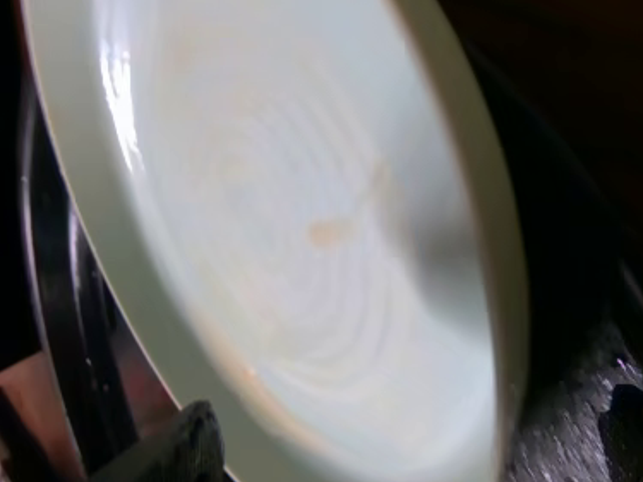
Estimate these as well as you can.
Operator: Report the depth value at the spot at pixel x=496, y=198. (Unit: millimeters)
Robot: 91
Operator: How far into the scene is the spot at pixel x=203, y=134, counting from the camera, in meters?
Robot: 0.18
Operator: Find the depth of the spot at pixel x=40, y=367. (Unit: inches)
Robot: 18
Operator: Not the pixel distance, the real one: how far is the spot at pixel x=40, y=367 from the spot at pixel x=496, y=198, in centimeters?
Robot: 45
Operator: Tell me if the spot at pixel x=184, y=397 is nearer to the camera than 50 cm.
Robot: yes
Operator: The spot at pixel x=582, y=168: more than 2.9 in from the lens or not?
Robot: yes
